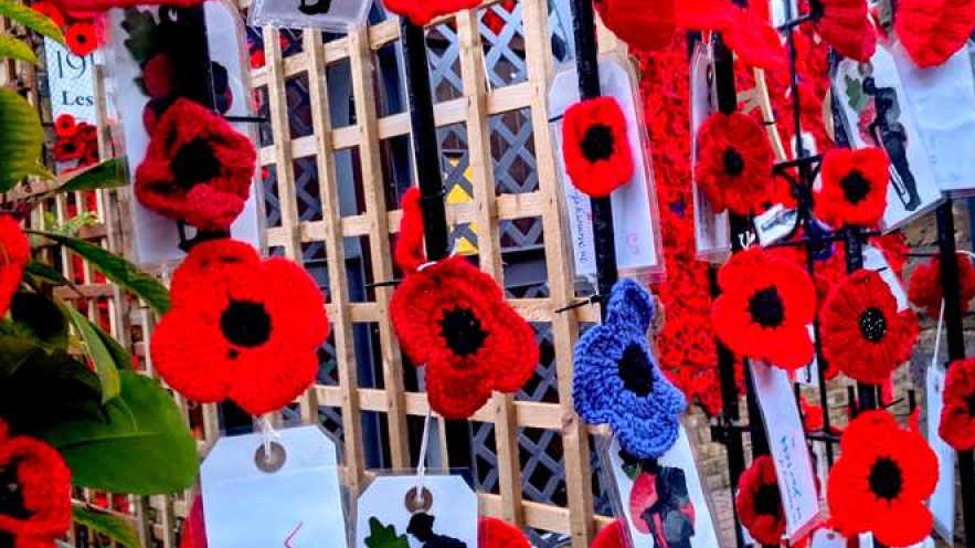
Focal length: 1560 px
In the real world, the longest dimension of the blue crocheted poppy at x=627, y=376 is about 88 mm.
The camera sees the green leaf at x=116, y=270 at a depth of 807 mm.
